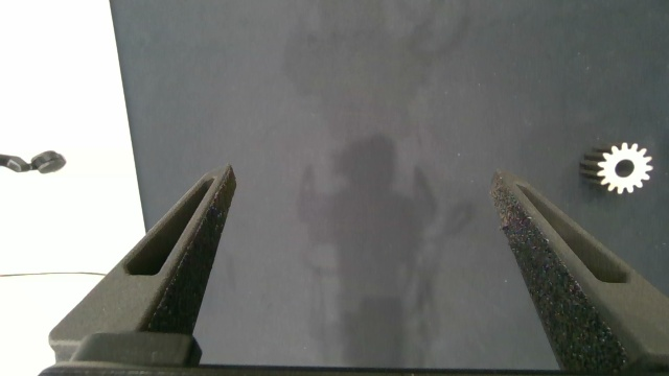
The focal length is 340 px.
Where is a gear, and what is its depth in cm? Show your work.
Position in the image: (614, 166)
Edge pixels: (611, 145), (621, 193)
Size in the image = √((621 - 611)² + (193 - 145)²) = 49 px
Physical size ≈ 4.2 cm
Distance = focal length · physical size / size in the image = 340 · 4.2 / 49 = 29.1 cm
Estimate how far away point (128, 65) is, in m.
0.328
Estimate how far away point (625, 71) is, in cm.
29.1
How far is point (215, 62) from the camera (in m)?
0.321
